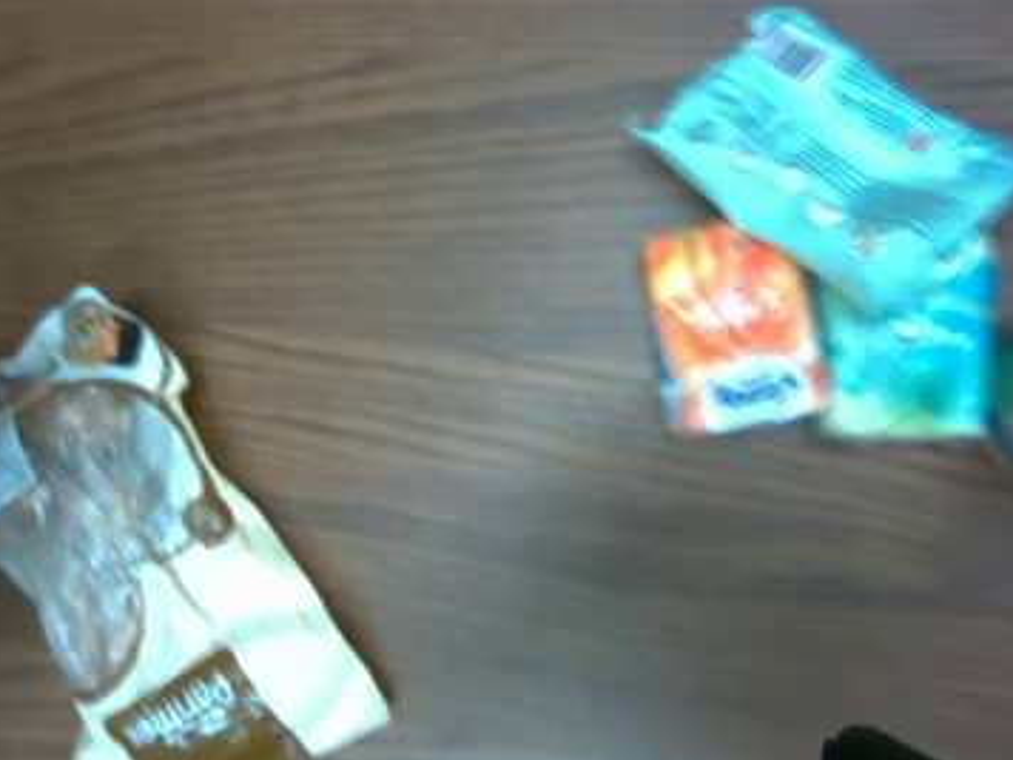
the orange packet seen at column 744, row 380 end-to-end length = 7.4 centimeters
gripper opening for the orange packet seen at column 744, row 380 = 5.3 centimeters
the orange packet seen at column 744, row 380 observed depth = 32.8 centimeters
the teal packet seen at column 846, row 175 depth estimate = 30.3 centimeters
